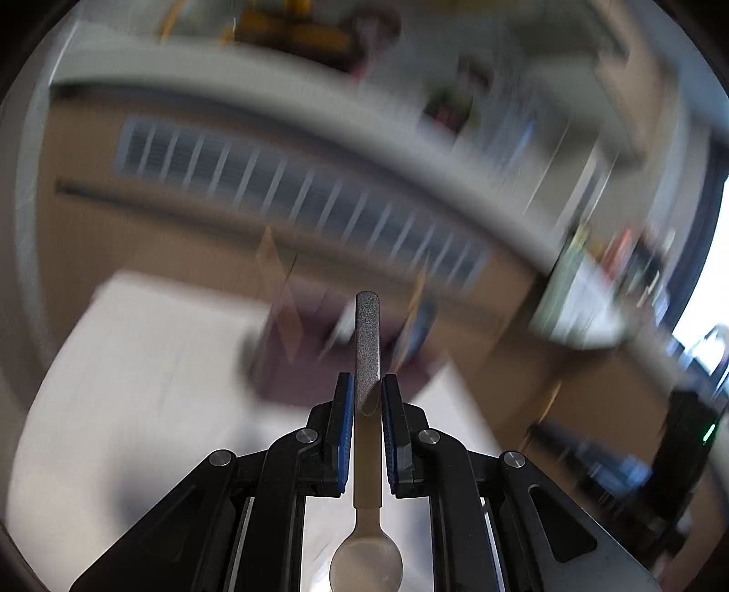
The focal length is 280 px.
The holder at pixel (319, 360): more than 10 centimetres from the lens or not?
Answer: Yes
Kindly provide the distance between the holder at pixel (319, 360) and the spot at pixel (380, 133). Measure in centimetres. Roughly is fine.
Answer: About 26 centimetres
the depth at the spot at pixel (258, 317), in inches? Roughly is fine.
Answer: About 16 inches
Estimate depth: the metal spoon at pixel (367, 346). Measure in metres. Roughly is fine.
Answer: About 0.14 metres
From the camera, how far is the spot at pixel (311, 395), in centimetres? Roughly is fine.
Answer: About 27 centimetres
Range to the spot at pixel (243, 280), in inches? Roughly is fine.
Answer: About 15 inches
